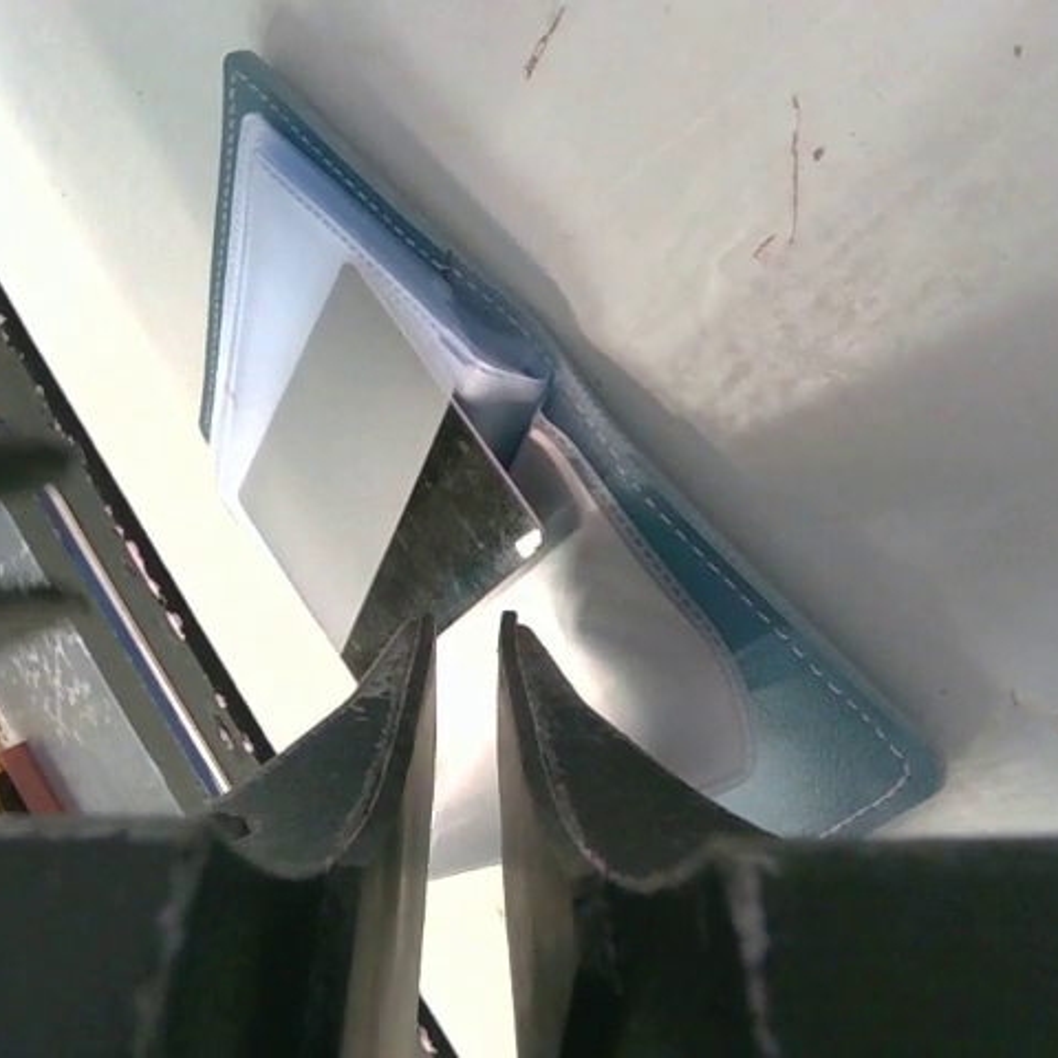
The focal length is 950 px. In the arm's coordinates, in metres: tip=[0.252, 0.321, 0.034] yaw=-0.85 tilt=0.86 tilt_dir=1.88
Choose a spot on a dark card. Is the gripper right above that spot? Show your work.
Dark card: at (448, 552)
Going straight down, the gripper lands at: (518, 604)
Offset right in the picture ~ -0.014 m
Offset up in the picture ~ 0.005 m
Picture right, in the arm's axes = (cos(yaw), sin(yaw)) = (cos(-0.85), sin(-0.85)) = (0.660, -0.751)
Picture up, in the arm's axes = (-sin(yaw), cos(yaw)) = (0.751, 0.660)
Move = offset right * picture right + offset up * picture up = -0.014 * (0.660, -0.751) + 0.005 * (0.751, 0.660) = (-0.005, 0.014) m
Goal = tip + move = (0.252, 0.321) + (-0.005, 0.014) = (0.247, 0.335) m
Length of the move = sqrt((-0.005)**2 + 0.014**2) = 0.015 m
Lined up (within 0.02 m)? 0.015 < 0.02, so yes
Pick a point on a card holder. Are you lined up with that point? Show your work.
Card holder: at (834, 750)
Going straight down, the gripper lands at: (518, 604)
Offset right in the picture ~ 0.053 m
Offset up in the picture ~ 0.004 m
Picture right, in the arm's axes = (cos(yaw), sin(yaw)) = (cos(-0.85), sin(-0.85)) = (0.660, -0.751)
Picture up, in the arm's axes = (-sin(yaw), cos(yaw)) = (0.751, 0.660)
Move = offset right * picture right + offset up * picture up = 0.053 * (0.660, -0.751) + 0.004 * (0.751, 0.660) = (0.038, -0.037) m
Goal = tip + move = (0.252, 0.321) + (0.038, -0.037) = (0.290, 0.284) m
Length of the move = sqrt(0.038**2 + (-0.037)**2) = 0.053 m
Lined up (within 0.02 m)? 0.053 >= 0.02, so no
